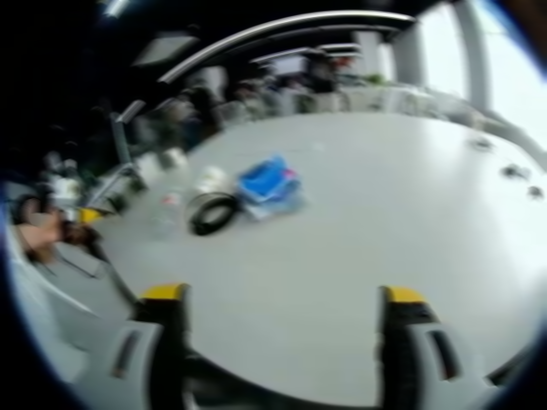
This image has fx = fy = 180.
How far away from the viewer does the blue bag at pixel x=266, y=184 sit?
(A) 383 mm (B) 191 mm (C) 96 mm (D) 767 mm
A

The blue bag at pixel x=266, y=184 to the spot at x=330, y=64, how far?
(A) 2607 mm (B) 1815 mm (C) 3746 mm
A

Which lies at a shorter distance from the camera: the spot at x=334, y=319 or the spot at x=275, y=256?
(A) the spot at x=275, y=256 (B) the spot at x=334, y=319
B

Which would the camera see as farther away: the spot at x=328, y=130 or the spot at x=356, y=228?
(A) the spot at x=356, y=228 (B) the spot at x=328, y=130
B

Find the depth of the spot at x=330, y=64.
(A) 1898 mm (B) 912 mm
A

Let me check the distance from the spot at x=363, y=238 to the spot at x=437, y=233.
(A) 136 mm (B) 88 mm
A

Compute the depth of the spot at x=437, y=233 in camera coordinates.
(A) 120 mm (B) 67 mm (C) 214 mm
C

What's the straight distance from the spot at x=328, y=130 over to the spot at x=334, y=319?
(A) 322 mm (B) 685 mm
B

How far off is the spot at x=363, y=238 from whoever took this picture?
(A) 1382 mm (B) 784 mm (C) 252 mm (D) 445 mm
C

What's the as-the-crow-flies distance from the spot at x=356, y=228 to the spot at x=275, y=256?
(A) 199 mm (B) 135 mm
B

